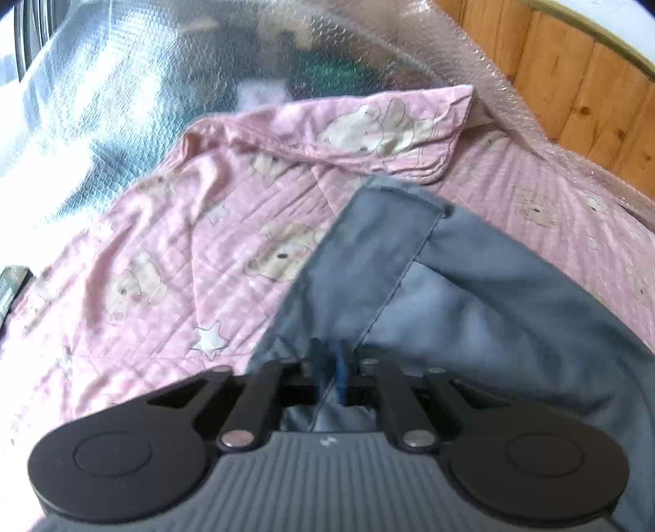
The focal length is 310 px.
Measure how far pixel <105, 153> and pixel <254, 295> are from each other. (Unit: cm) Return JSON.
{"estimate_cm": 29.8}

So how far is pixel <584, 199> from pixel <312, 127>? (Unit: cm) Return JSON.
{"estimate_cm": 36.1}

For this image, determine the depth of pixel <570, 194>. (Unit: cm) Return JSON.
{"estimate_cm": 29.6}

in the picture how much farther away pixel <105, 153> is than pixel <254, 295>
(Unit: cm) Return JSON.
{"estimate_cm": 8.4}

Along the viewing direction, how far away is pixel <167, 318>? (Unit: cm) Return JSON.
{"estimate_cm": 18.8}

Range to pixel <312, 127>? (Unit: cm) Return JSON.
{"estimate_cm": 28.8}

